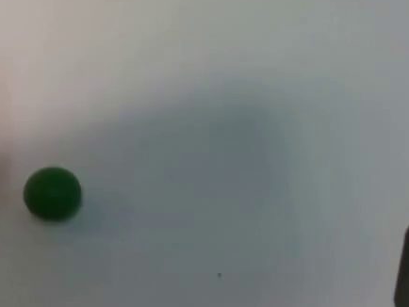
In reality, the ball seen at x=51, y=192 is 4 centimeters wide.
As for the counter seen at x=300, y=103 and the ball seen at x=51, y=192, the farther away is the counter.
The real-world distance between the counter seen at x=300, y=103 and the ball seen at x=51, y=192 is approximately 23 centimeters.
